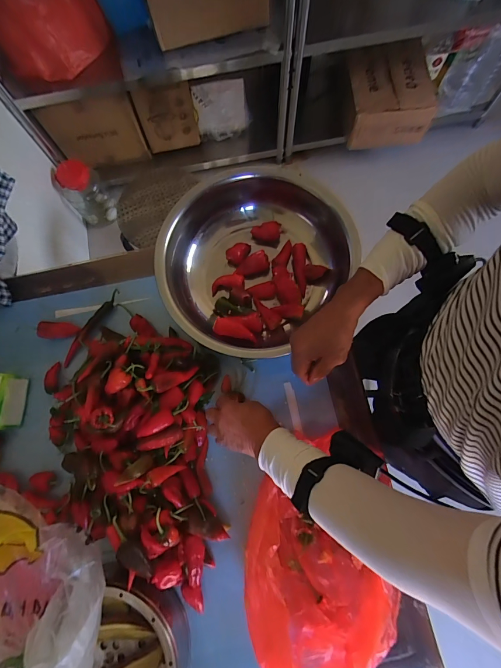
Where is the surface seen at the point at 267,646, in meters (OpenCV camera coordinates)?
(0.023, 0.432, 0.449)

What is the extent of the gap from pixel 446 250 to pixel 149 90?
4.166 feet

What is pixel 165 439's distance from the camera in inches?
20.92

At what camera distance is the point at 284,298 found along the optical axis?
63.5 centimetres

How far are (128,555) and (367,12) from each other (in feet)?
5.653

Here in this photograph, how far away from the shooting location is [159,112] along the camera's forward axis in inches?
51.87

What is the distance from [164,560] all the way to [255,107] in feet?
5.270

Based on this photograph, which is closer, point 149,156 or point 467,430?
point 467,430

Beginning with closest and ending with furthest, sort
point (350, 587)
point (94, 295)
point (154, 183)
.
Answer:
point (350, 587)
point (94, 295)
point (154, 183)

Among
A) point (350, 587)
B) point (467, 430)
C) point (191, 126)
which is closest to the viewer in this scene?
point (467, 430)

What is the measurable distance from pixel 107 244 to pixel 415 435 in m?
1.596

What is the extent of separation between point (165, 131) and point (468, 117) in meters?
1.382

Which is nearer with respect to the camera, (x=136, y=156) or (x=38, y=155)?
(x=38, y=155)

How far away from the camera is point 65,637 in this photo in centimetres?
40.1

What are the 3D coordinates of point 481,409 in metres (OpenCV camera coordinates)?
(0.201, 0.065, 0.284)

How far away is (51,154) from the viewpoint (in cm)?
129.9

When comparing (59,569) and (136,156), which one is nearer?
(59,569)

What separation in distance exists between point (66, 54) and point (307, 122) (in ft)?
3.658

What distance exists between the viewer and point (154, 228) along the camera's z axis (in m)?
1.009

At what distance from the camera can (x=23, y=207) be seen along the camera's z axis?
51.96 inches

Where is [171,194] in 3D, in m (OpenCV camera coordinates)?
(-0.256, -0.457, 1.062)

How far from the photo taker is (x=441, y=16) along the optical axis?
1163 millimetres

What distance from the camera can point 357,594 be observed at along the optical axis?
0.523 metres
